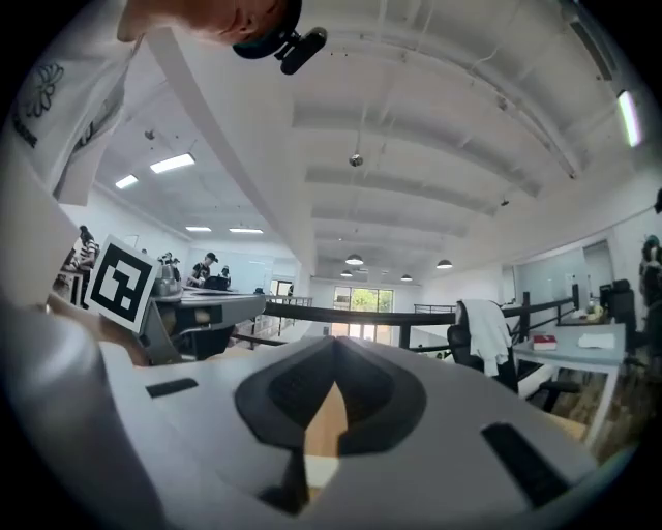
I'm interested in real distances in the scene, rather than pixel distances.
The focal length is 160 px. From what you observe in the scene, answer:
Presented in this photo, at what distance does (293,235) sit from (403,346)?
9.924 feet

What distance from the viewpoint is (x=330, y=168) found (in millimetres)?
2963

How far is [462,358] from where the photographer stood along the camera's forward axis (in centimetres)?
58.8

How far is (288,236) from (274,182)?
124.6cm

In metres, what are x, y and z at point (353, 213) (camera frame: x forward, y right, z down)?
(4.482, 0.493, -1.428)

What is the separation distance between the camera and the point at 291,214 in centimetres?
292.5

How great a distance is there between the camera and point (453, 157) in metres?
2.117

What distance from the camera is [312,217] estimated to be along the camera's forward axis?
4.645 metres

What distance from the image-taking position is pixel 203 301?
0.399ft

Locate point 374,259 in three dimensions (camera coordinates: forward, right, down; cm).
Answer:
(627.2, 157.2, -10.9)

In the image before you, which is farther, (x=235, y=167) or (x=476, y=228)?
(x=476, y=228)

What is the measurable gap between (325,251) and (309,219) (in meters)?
1.898

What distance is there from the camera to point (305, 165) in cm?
289.2

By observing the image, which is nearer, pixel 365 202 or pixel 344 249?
pixel 365 202

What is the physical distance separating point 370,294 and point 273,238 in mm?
4454

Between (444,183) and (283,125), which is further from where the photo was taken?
(444,183)

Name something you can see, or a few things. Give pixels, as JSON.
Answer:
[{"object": "case", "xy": [320, 474]}]

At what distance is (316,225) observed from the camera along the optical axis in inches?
200.20
